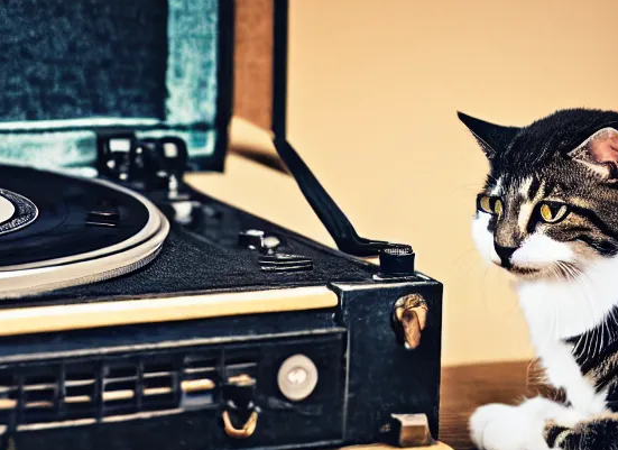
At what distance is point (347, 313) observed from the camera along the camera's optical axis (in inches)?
33.2

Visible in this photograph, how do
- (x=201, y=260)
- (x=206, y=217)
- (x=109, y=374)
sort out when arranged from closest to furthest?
1. (x=109, y=374)
2. (x=201, y=260)
3. (x=206, y=217)

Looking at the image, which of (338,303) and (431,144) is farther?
(431,144)

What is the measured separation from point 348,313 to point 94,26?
0.65 m

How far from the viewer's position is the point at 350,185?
1484 millimetres

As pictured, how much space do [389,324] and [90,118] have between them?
2.09ft

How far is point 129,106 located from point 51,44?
4.8 inches

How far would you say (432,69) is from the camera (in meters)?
1.49

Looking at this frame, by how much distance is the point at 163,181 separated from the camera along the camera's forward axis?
50.4 inches

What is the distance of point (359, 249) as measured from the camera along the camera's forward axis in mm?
1007

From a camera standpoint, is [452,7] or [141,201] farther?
[452,7]

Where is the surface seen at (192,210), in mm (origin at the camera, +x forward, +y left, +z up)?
(1209, 134, 17)

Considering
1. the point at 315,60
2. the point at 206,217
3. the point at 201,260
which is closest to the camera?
the point at 201,260

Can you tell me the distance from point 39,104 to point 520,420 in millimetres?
705

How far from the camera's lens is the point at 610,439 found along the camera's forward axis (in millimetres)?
1000

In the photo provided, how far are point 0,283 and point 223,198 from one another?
66 centimetres

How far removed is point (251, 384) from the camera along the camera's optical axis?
2.66ft

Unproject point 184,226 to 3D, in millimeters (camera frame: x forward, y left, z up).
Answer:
(1124, 133, -1)

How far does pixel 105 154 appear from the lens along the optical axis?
1313 mm

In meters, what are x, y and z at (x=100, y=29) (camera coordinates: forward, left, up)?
(1.33, 0.26, 0.25)

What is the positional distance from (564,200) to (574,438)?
234mm

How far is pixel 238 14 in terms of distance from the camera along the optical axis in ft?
4.47
